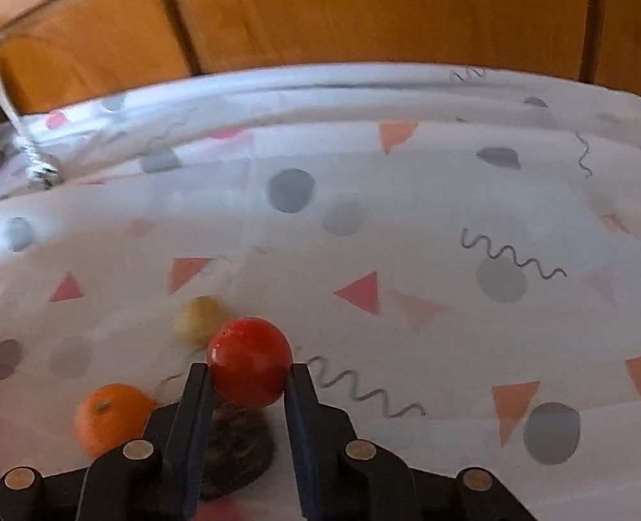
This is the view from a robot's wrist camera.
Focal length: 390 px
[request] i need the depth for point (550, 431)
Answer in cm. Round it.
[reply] 14 cm
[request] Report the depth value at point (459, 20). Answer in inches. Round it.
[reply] 11 in
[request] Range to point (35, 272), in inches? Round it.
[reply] 9 in
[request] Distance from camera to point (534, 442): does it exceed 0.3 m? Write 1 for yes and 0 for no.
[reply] 0
